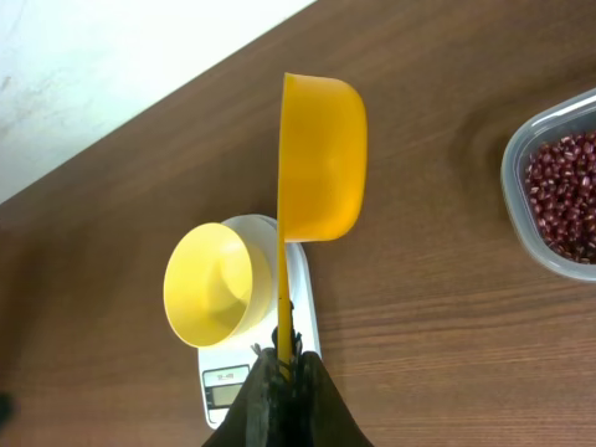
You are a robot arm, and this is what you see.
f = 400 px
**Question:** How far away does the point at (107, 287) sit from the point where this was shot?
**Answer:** 61.9 cm

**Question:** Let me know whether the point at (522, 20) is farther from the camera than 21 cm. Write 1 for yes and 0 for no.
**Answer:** 1

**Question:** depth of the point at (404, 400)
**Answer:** 34.8 cm

